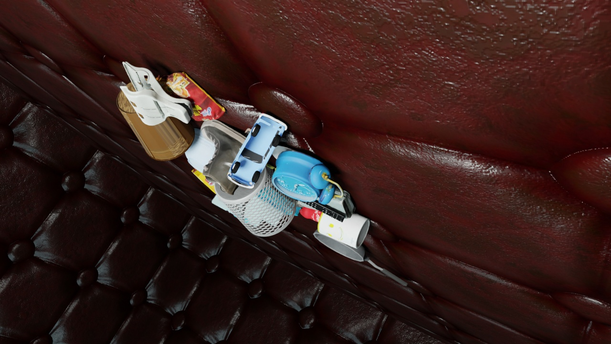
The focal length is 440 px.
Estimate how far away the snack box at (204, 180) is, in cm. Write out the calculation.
Endpoints: (192, 169), (215, 191)
Real size ~ 10.1 cm
Size in the image = sqrt((215 - 192)**2 + (191 - 169)**2) = 32 px
Depth = focal length * real size / size in the image = 440 * 10.1 / 32 = 138.9 cm
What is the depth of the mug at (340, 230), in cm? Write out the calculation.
Endpoints: (321, 216), (366, 235)
Real size ~ 12.2 cm
Size in the image = sqrt((366 - 321)**2 + (235 - 216)**2) = 49 px
Depth = focal length * real size / size in the image = 440 * 12.2 / 49 = 109.6 cm
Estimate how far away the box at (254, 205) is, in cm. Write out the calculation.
Endpoints: (215, 185), (283, 229)
Real size ~ 24.7 cm
Size in the image = sqrt((283 - 215)**2 + (229 - 185)**2) = 81 px
Depth = focal length * real size / size in the image = 440 * 24.7 / 81 = 134.2 cm
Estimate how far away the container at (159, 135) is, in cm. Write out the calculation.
Endpoints: (116, 103), (193, 140)
Real size ~ 20.0 cm
Size in the image = sqrt((193 - 116)**2 + (140 - 103)**2) = 85 px
Depth = focal length * real size / size in the image = 440 * 20.0 / 85 = 103.5 cm
